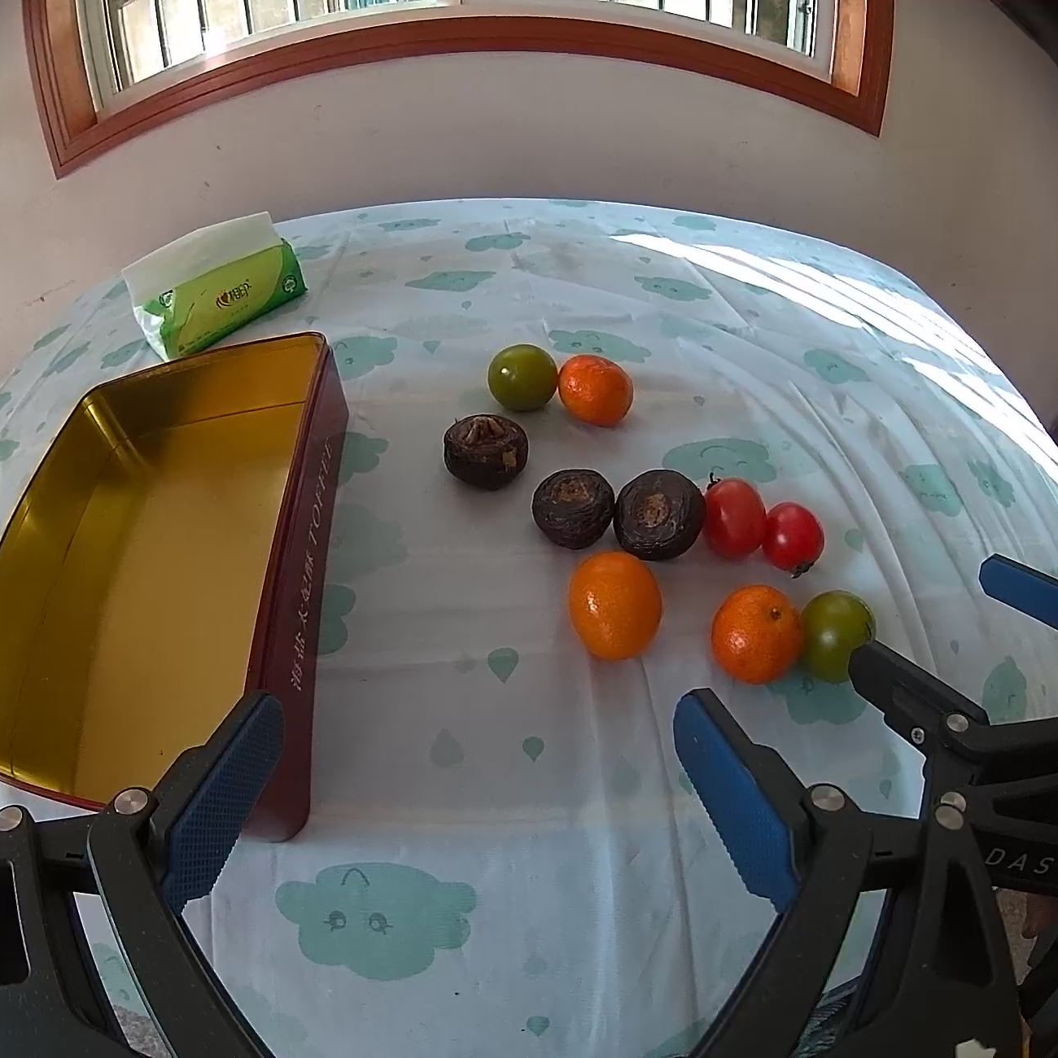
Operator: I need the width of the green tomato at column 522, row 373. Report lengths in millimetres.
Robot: around 36 mm
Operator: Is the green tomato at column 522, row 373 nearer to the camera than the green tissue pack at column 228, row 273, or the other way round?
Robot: the green tomato
